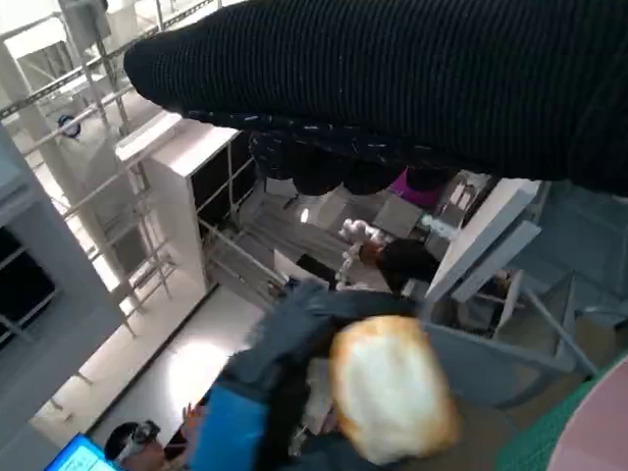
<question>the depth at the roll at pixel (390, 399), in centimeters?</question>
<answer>About 15.4 centimeters.</answer>
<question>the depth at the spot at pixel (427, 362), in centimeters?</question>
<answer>About 16.0 centimeters.</answer>
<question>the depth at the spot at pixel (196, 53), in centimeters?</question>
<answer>About 8.6 centimeters.</answer>
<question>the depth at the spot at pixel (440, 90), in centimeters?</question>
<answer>About 7.4 centimeters.</answer>
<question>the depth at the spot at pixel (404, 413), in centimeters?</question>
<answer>About 15.2 centimeters.</answer>
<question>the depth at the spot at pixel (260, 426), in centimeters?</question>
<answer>About 15.5 centimeters.</answer>
